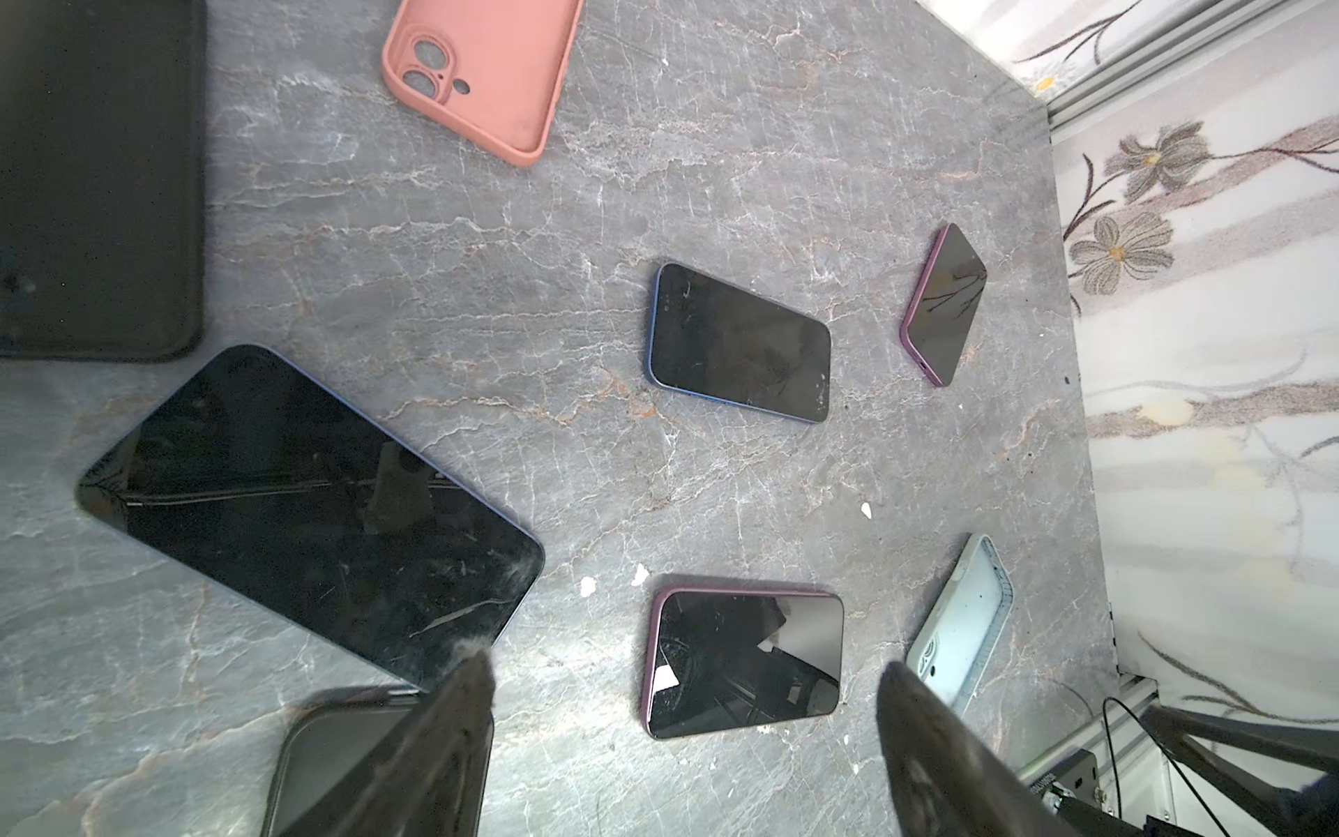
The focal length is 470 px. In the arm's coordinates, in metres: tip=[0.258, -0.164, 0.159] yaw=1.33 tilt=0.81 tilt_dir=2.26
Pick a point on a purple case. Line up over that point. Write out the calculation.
Purple case: at (727, 591)
Going straight down, the gripper lands at: (513, 575)
Gap right in the image ~ 0.120 m
Gap up in the image ~ -0.018 m
Image right, in the arm's axes = (cos(yaw), sin(yaw)) = (cos(1.33), sin(1.33)) = (0.238, 0.971)
Image up, in the arm's axes = (-sin(yaw), cos(yaw)) = (-0.971, 0.238)
Move = gap right * image right + gap up * image up = 0.120 * (0.238, 0.971) + (-0.018) * (-0.971, 0.238) = (0.046, 0.112) m
New position = tip + move = (0.258, -0.164) + (0.046, 0.112) = (0.304, -0.052) m
Distance to move = sqrt(0.046**2 + 0.112**2) = 0.121 m
Already lined up (within 0.02 m)? 0.121 >= 0.02, so no
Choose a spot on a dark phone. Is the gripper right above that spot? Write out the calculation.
Dark phone: at (736, 350)
Going straight down, the gripper lands at: (513, 575)
Gap right in the image ~ 0.129 m
Gap up in the image ~ 0.117 m
Image right, in the arm's axes = (cos(yaw), sin(yaw)) = (cos(1.33), sin(1.33)) = (0.238, 0.971)
Image up, in the arm's axes = (-sin(yaw), cos(yaw)) = (-0.971, 0.238)
Move = gap right * image right + gap up * image up = 0.129 * (0.238, 0.971) + 0.117 * (-0.971, 0.238) = (-0.083, 0.153) m
New position = tip + move = (0.258, -0.164) + (-0.083, 0.153) = (0.175, -0.011) m
Distance to move = sqrt((-0.083)**2 + 0.153**2) = 0.174 m
Lined up (within 0.02 m)? 0.174 >= 0.02, so no
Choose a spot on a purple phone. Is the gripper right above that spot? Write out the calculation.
Purple phone: at (941, 309)
Going straight down, the gripper lands at: (513, 575)
Gap right in the image ~ 0.362 m
Gap up in the image ~ 0.187 m
Image right, in the arm's axes = (cos(yaw), sin(yaw)) = (cos(1.33), sin(1.33)) = (0.238, 0.971)
Image up, in the arm's axes = (-sin(yaw), cos(yaw)) = (-0.971, 0.238)
Move = gap right * image right + gap up * image up = 0.362 * (0.238, 0.971) + 0.187 * (-0.971, 0.238) = (-0.095, 0.396) m
New position = tip + move = (0.258, -0.164) + (-0.095, 0.396) = (0.163, 0.232) m
Distance to move = sqrt((-0.095)**2 + 0.396**2) = 0.407 m
Lined up (within 0.02 m)? 0.407 >= 0.02, so no
